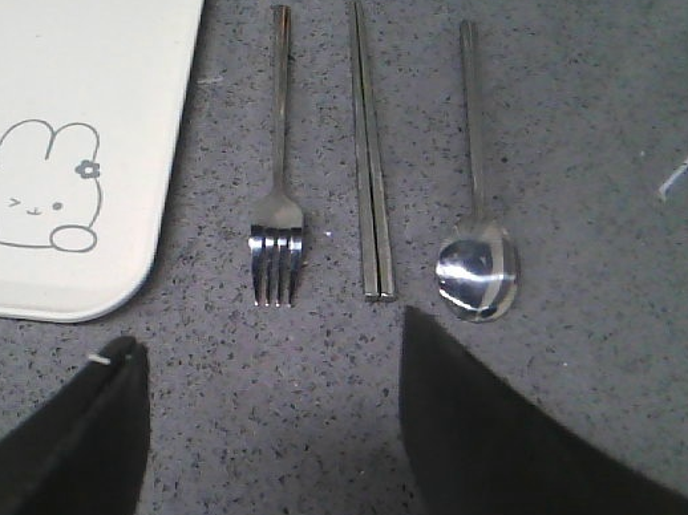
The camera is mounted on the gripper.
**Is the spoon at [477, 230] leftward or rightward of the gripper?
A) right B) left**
A

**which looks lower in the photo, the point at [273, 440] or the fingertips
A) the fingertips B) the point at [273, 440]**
B

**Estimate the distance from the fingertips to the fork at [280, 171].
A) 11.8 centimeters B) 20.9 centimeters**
B

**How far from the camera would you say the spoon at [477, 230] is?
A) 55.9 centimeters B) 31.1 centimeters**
B

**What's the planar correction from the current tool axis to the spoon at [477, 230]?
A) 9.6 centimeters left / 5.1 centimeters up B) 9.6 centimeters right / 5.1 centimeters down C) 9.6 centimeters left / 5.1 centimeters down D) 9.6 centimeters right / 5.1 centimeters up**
B

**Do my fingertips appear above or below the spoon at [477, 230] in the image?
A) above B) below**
B

